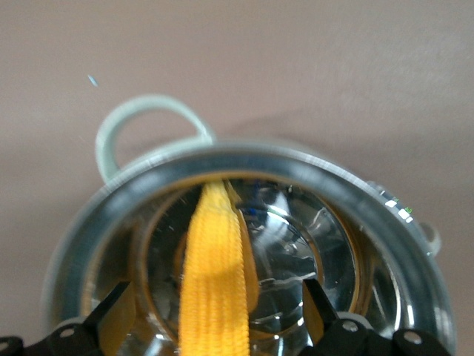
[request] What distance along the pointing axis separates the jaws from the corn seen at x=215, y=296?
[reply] 0.8 cm
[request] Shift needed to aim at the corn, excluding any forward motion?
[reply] 0.4 cm left, then 1.2 cm down
